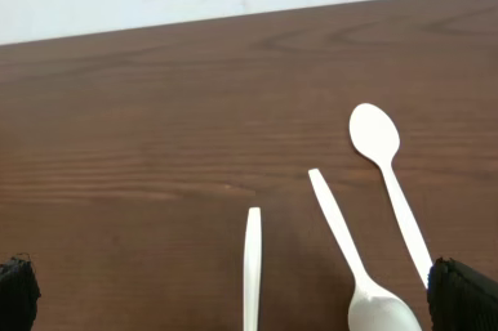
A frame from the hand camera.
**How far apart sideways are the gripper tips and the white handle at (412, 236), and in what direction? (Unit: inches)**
right by 4.8 in

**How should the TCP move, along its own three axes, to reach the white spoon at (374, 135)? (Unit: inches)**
right by 4.8 in, down by 3.2 in, forward by 9.5 in

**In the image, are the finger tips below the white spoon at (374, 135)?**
yes

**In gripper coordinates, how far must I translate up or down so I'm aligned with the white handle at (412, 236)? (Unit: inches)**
down by 4.3 in

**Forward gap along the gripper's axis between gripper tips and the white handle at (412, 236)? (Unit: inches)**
5.8 in

